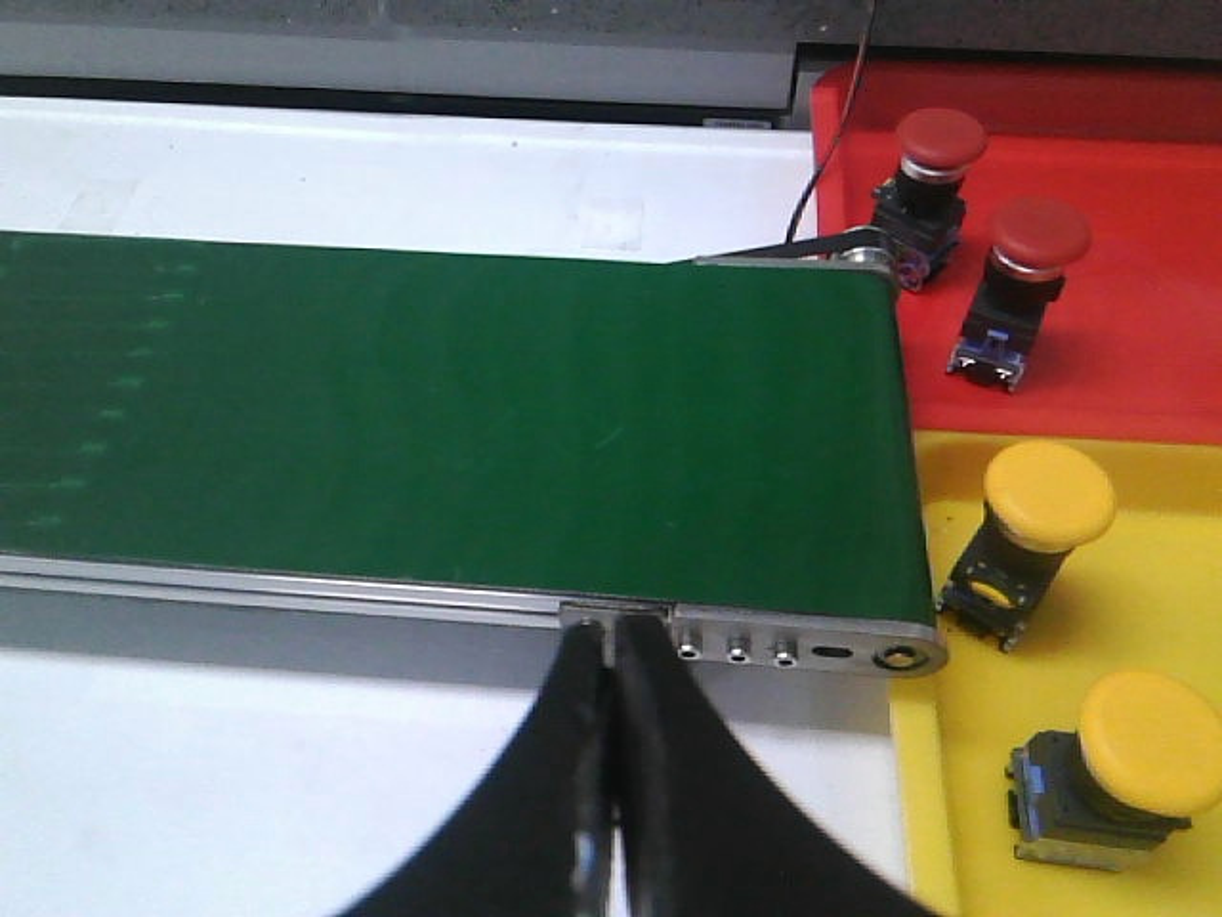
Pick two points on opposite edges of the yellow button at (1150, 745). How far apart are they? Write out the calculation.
Physical span ≈ 3.5 cm
Edge pixels: (1150, 673), (1150, 810)
Span in the image = 810 - 673 = 137 px
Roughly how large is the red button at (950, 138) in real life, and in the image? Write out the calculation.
Physical span ≈ 3.6 cm
Edge pixels: (898, 138), (986, 138)
Span in the image = 986 - 898 = 88 px
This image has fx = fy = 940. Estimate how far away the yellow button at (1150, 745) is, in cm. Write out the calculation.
Depth = focal length × physical span / span in the image = 940 × 3.5 / 137 = 24.0 cm
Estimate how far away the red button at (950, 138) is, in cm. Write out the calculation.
Depth = focal length × physical span / span in the image = 940 × 3.6 / 88 = 38.5 cm
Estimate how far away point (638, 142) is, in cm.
53.5
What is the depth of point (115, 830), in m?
0.314
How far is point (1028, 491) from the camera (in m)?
0.289
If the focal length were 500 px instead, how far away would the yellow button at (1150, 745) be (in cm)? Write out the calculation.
Depth = focal length × physical span / span in the image = 500 × 3.5 / 137 = 12.8 cm
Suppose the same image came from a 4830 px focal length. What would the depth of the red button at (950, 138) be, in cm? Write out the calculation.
Depth = focal length × physical span / span in the image = 4830 × 3.6 / 88 = 197.6 cm
